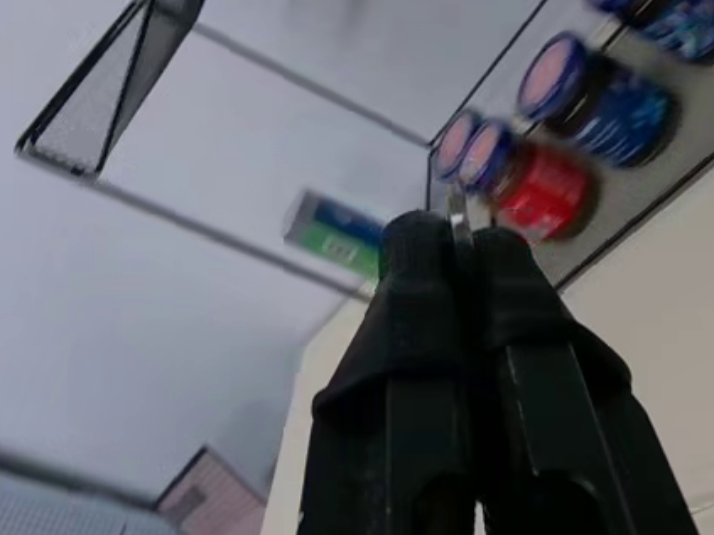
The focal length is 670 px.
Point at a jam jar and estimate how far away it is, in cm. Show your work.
Position in the image: (581, 93)
Edge pixels: (532, 65), (664, 145)
Span in the image = sqrt((664 - 532)^2 + (145 - 65)^2) = 154 px
True span ≈ 9.1 cm
Distance = focal length * true span / span in the image = 670 * 9.1 / 154 = 39.6 cm
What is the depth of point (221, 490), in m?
1.082
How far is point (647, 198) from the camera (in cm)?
38.9
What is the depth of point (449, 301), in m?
0.074
